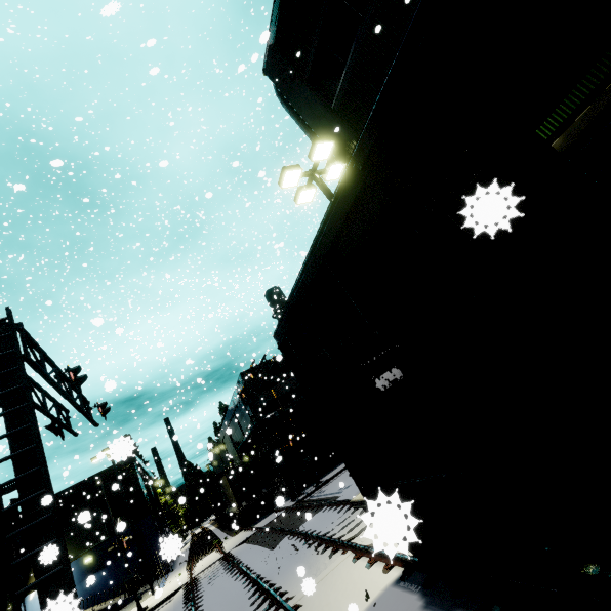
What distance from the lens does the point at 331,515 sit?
46.7 feet

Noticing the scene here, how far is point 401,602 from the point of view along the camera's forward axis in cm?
541

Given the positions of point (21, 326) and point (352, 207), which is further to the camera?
point (21, 326)

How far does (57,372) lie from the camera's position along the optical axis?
10770 millimetres

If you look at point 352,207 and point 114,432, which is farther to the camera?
point 114,432

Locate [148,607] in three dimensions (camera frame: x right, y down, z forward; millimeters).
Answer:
(-8874, 16994, 18901)

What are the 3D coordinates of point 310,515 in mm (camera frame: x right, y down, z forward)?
(79, 3548, 5663)

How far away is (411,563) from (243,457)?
41.3 m

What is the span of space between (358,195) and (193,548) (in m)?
43.0

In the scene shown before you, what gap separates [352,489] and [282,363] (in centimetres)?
1567

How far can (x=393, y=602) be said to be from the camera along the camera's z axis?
5.55 meters

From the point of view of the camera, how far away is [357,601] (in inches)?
245

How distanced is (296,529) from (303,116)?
58.1 ft

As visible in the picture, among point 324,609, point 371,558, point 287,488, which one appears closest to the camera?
point 324,609

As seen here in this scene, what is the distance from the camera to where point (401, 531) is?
109 centimetres

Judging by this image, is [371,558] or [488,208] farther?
[371,558]

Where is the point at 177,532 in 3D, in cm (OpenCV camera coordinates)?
(-1893, 3360, 4945)

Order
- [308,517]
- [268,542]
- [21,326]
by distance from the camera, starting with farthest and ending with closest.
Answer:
1. [268,542]
2. [21,326]
3. [308,517]

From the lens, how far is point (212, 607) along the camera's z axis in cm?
1182

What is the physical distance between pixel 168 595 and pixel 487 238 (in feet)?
79.3

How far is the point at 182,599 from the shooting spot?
16.2 m

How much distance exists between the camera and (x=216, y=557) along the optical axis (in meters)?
21.1

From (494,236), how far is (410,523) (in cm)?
546
